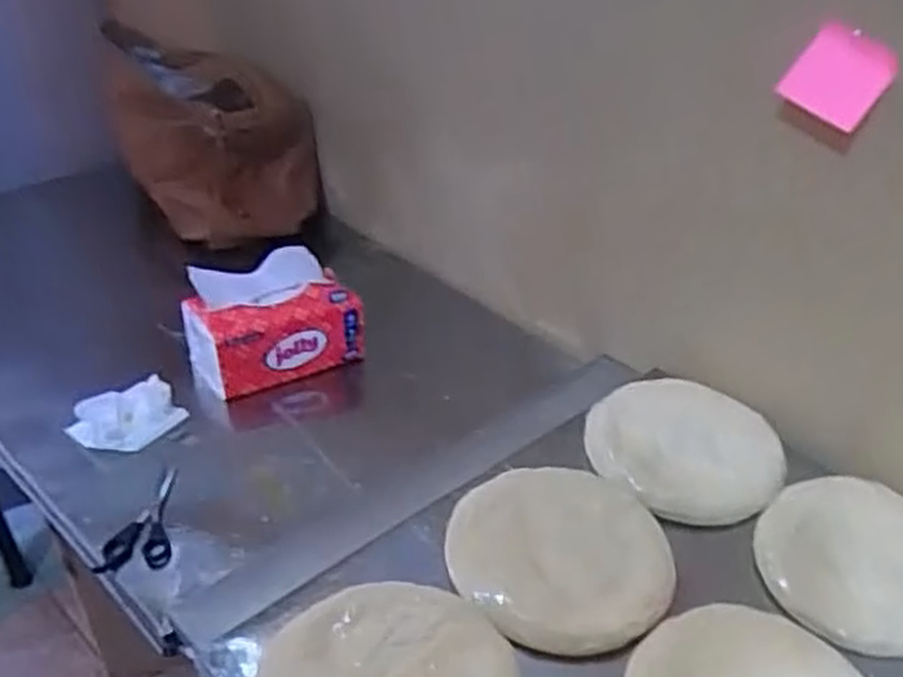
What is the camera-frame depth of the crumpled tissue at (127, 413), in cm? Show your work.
Opposite edges: (65, 432), (172, 394)
Actual size parallel to the image plane ≈ 13.0 cm
Size in pixels = sqrt((172 - 65)^2 + (432 - 394)^2) = 114 px
Focal length ≈ 880 px
Distance = focal length * actual size / size in pixels = 880 * 13.0 / 114 = 100.4 cm
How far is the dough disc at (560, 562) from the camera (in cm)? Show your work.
Opposite edges: (444, 562), (675, 562)
Actual size parallel to the image plane ≈ 21.2 cm
Size in pixels = 675 - 444 = 231 px
Distance = focal length * actual size / size in pixels = 880 * 21.2 / 231 = 80.8 cm
